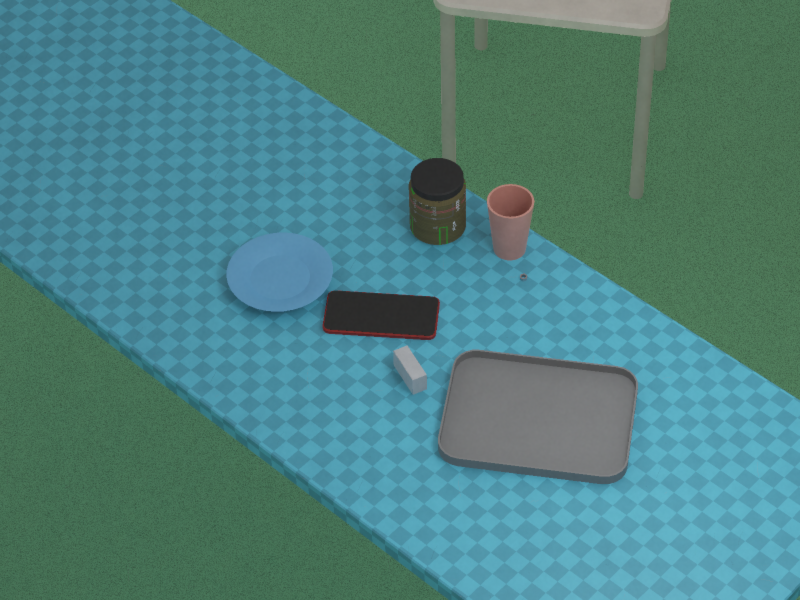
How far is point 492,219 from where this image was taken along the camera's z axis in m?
3.06

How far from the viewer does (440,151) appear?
4533 millimetres

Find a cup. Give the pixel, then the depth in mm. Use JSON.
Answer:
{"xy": [510, 219], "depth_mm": 3040}

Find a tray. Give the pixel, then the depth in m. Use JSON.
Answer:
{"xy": [538, 416], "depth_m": 2.928}

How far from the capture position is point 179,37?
11.290 ft

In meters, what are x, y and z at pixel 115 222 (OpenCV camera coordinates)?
(-0.408, -0.111, 3.183)

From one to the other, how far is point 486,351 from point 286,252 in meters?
0.34

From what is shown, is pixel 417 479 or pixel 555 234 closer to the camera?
pixel 417 479

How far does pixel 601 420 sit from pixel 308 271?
0.48 m

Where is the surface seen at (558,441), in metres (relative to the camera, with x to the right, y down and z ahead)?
(0.207, 0.185, 2.900)

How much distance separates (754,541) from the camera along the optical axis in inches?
109.91

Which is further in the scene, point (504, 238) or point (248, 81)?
point (248, 81)

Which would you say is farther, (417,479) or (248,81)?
(248,81)

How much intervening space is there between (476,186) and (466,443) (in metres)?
1.62

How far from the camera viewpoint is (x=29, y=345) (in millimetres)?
4215

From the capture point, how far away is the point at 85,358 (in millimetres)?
4190

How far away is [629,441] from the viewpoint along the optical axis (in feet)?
9.45

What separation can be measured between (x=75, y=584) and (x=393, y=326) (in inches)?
42.97

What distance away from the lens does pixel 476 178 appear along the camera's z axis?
448.0 centimetres
